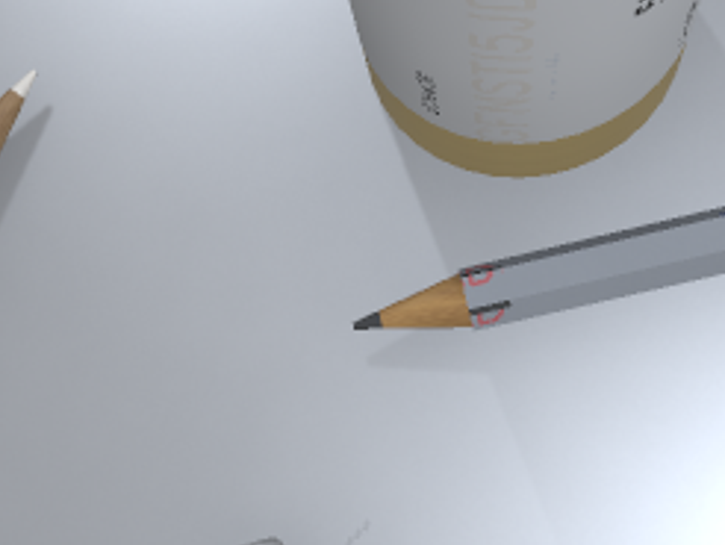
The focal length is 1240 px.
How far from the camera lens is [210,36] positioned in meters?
0.198

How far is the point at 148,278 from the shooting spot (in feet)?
0.622

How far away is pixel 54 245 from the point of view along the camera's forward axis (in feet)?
0.632

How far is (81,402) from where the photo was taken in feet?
0.610

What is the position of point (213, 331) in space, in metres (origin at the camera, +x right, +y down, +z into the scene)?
(-0.022, 0.009, 0.186)

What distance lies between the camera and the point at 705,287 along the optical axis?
0.590 feet

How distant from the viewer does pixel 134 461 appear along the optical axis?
183 millimetres

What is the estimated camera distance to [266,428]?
182 mm

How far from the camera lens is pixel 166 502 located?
0.593ft

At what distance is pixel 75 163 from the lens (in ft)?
0.642
